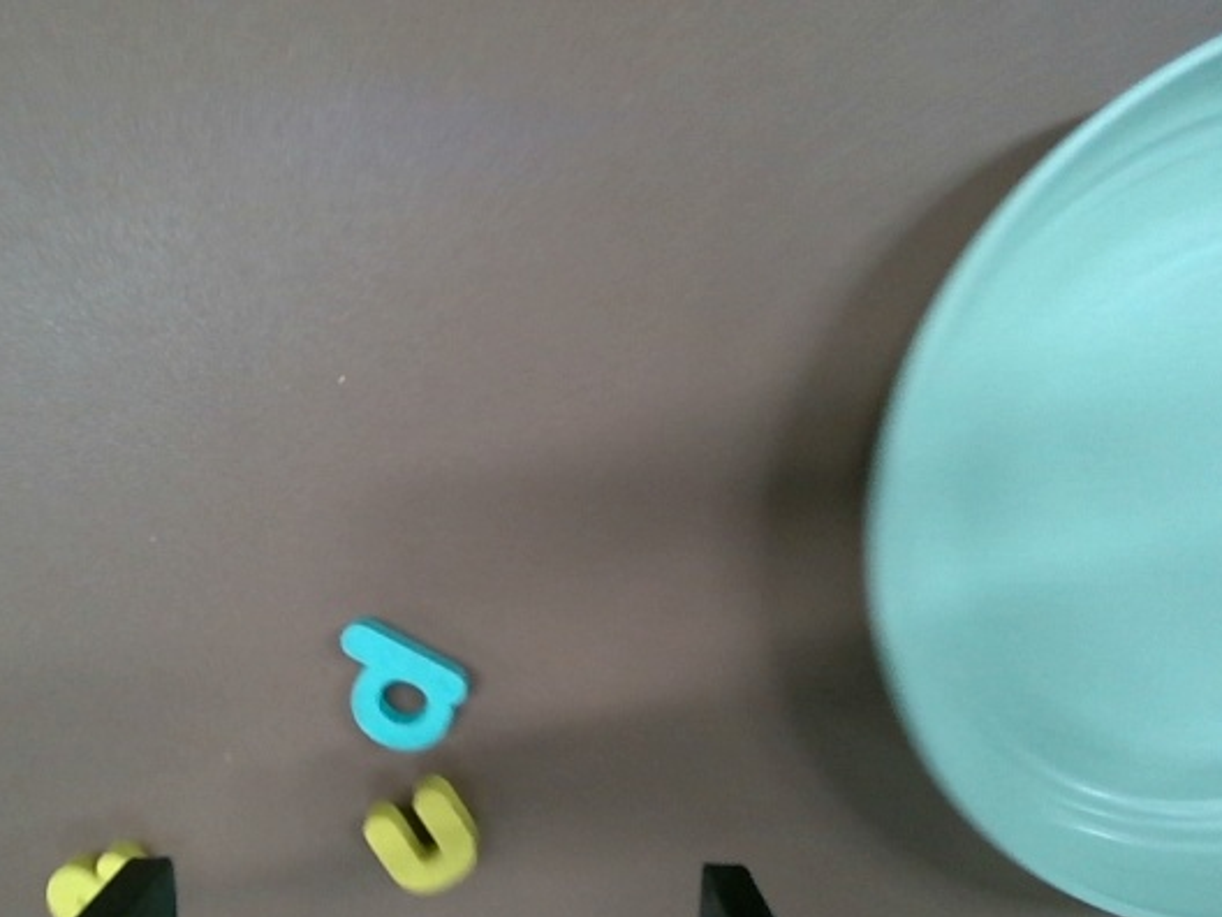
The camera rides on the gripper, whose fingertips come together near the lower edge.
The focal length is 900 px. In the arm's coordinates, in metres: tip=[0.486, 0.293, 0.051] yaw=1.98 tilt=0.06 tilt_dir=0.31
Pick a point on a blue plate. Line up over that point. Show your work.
Blue plate: at (1051, 543)
Spot straight below the gripper: (461, 758)
Error right in the image ≈ 0.137 m
Error up in the image ≈ 0.054 m
Image right, in the arm's axes = (cos(yaw), sin(yaw)) = (cos(1.98), sin(1.98)) = (-0.398, 0.917)
Image up, in the arm's axes = (-sin(yaw), cos(yaw)) = (-0.917, -0.398)
Move = error right × image right + error up × image up = 0.137 × (-0.398, 0.917) + 0.054 × (-0.917, -0.398) = (-0.104, 0.104) m
New position = tip + move = (0.486, 0.293) + (-0.104, 0.104) = (0.382, 0.397) m
Distance to move = √((-0.104)² + 0.104²) = 0.147 m
Lined up to begin with (within 0.02 m)? 0.147 ≥ 0.02, so no
